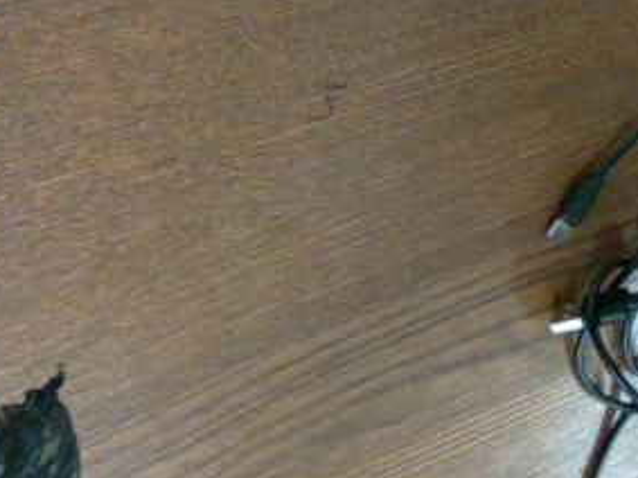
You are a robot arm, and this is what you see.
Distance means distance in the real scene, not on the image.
- Distance, the point at column 535, row 246 to the point at column 314, row 341? Roughly is fine.
- 85 mm
- Please verify whether the lens is less than 200 mm from the point at column 314, row 341. True or false?
- False
- Checking: how far is the point at column 544, row 156 from my camera right now? Roughly is fine.
- 254 mm
- Using depth, how far is the point at column 16, row 472 from the point at column 278, row 377? Roughly is fine.
- 167 mm
- How far does the point at column 535, row 246 lie from the point of view of this shot? Roughly is fine.
- 259 mm
- So how far away from us is the point at column 16, row 472 in this picture? Roughly is fine.
- 89 mm
- Tell me how far into the scene the point at column 634, row 64 sits, measured from the camera. Roughly is fine.
- 254 mm
